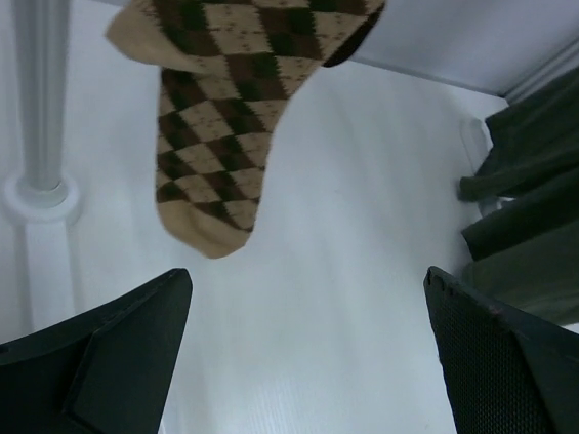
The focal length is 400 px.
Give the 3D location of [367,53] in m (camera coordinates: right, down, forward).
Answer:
(0.131, -0.273, 0.672)

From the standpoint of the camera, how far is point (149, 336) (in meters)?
0.114

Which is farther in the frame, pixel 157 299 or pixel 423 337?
pixel 423 337

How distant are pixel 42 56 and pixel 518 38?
31.27 inches

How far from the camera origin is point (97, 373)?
87 millimetres

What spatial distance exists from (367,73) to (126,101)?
396 millimetres

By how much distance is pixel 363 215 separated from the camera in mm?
520

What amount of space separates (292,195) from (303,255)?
0.077 meters

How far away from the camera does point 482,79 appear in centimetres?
81.6

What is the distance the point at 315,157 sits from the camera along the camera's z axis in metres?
0.528

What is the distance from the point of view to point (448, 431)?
1.434 ft

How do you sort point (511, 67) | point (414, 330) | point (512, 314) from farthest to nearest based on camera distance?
1. point (511, 67)
2. point (414, 330)
3. point (512, 314)

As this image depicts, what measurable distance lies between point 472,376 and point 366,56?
655mm

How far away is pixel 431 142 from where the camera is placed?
661mm

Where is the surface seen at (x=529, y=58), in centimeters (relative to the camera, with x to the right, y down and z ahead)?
(48.0, -31.6, 78.6)

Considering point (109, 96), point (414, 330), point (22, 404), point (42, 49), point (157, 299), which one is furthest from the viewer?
point (414, 330)

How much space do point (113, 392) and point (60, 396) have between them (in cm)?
2.0

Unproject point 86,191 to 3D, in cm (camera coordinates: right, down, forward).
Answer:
(-18.9, -2.4, 37.7)

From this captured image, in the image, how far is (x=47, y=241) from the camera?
12.83 inches

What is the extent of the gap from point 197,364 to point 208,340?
0.024 metres

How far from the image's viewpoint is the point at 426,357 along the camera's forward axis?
467mm

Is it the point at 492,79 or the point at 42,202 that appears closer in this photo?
the point at 42,202

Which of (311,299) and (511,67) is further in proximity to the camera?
(511,67)
